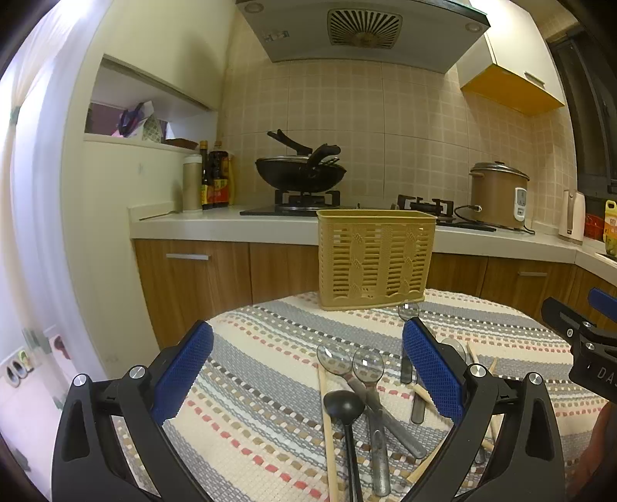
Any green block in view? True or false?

false

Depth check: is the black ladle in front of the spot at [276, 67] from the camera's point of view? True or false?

true

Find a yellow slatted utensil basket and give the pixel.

[376, 259]

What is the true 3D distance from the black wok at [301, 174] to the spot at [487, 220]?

71.5 centimetres

